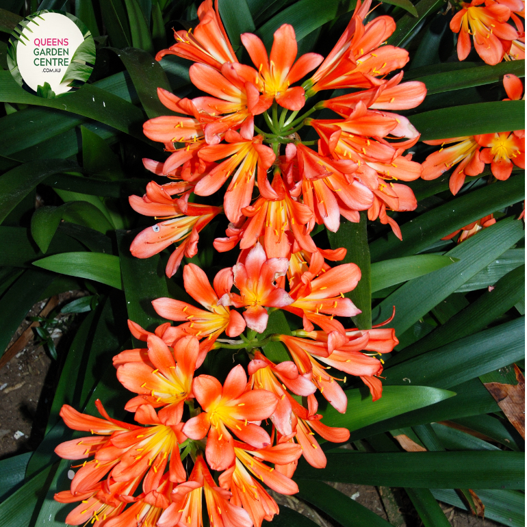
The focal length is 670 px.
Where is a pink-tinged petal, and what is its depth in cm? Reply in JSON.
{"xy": [283, 52], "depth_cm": 48.0}
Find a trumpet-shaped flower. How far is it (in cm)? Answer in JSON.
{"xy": [229, 415], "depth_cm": 46.5}
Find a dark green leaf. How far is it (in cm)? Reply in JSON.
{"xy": [422, 469], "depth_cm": 60.8}
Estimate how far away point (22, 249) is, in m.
0.631
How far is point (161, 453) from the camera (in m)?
0.474
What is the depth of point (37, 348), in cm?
78.7
